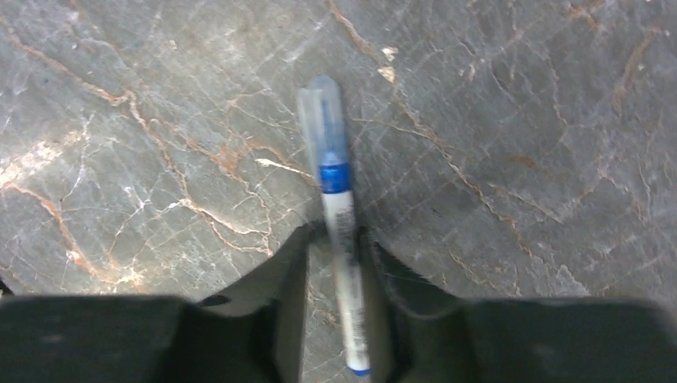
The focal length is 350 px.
[request] please estimate depth for pixel (13, 328)
Give it in mm. A rough figure will do. Leave out the unit.
[reply] 32
[request] please estimate depth for pixel (568, 294)
Give it in mm. A rough figure will do. Leave out the unit.
[reply] 155
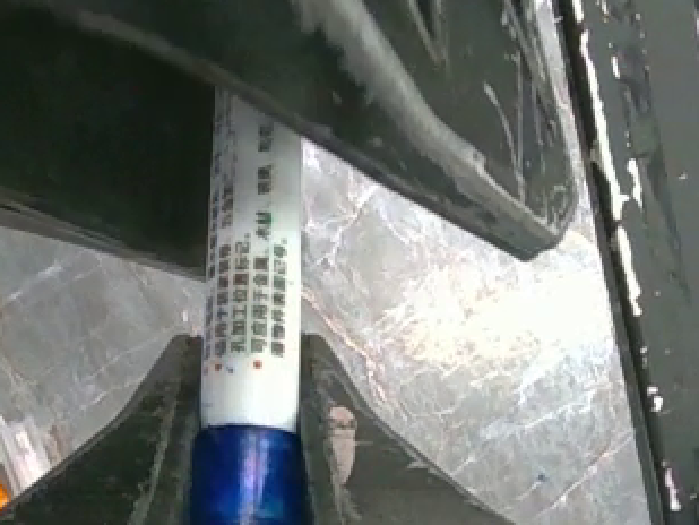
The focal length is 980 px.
[request] please estimate depth for pixel (408, 236)
Give it in mm. A rough figure will do. Leave out the unit.
[reply] 326
[request] please estimate depth for pixel (349, 455)
Give it in mm. A rough figure will do. Leave out the unit.
[reply] 97
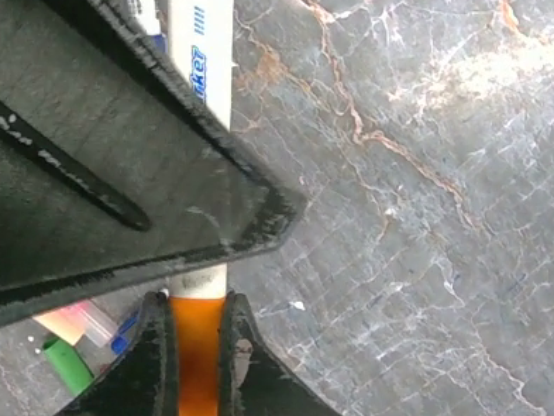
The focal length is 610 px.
[request] please estimate depth for pixel (472, 226)
Give it in mm. A rough figure will do. Leave out the unit.
[reply] 260
[request] please estimate depth for pixel (150, 157)
Give it in mm. A rough figure will do. Leave out the unit.
[reply] 109
